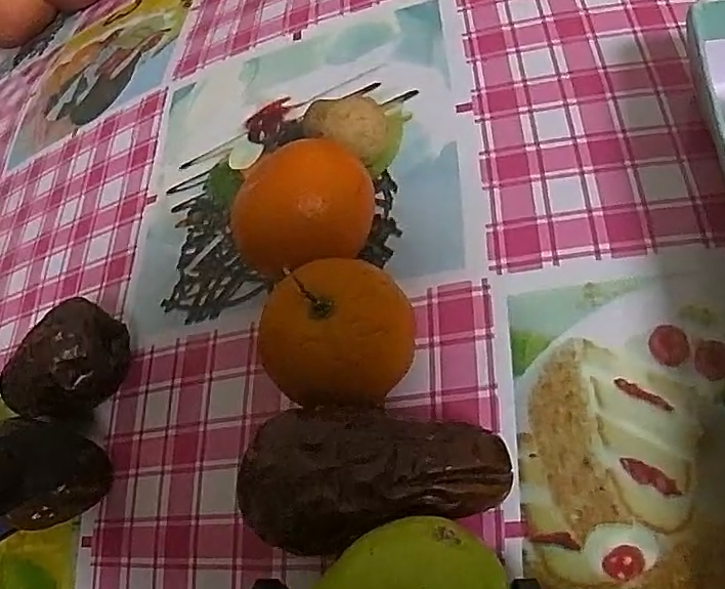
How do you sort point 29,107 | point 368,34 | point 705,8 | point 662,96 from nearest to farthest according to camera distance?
point 705,8
point 662,96
point 368,34
point 29,107

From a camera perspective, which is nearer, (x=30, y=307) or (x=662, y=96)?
(x=662, y=96)

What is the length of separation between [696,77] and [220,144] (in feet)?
0.53

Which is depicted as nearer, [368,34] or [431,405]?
[431,405]

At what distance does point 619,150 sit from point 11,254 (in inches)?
9.96

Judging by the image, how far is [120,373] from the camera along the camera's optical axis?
0.18m

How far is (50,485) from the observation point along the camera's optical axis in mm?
154

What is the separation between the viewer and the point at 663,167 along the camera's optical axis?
152 millimetres

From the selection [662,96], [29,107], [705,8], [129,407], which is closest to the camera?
[705,8]

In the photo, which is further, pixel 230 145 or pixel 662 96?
pixel 230 145

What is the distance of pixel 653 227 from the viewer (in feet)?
0.48

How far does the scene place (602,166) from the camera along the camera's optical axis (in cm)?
16.0

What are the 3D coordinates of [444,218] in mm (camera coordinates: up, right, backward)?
(21, 22, -171)

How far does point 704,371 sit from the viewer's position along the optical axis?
12.4 centimetres

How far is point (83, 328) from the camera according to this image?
0.17 meters

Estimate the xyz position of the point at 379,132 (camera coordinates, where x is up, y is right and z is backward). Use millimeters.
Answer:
(48, 5, -182)

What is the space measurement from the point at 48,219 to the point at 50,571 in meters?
0.16

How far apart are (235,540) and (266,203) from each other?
8.6 centimetres

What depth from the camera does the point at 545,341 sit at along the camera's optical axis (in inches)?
5.62

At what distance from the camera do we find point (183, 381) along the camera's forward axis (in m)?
0.18

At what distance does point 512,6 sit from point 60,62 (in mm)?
276

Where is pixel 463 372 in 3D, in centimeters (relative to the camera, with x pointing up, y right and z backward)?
(-1.8, 2.4, -14.7)

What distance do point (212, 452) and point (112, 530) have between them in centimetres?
4.2
